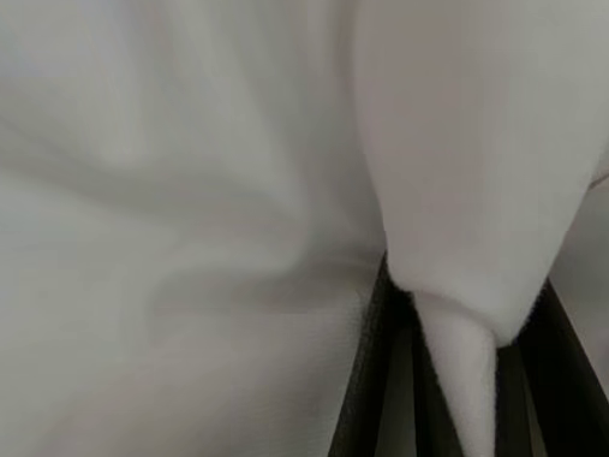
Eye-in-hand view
From where the picture was taken, the spot at pixel (202, 369) is about 5.8 inches away.
Between the spot at pixel (76, 19) and the spot at pixel (61, 290), the distance is 1.9 inches.
Relative to the camera, the spot at pixel (138, 10) sits at a depth of 5.7 inches.
The spot at pixel (61, 290) lies at roughly 6.0 inches from the camera.
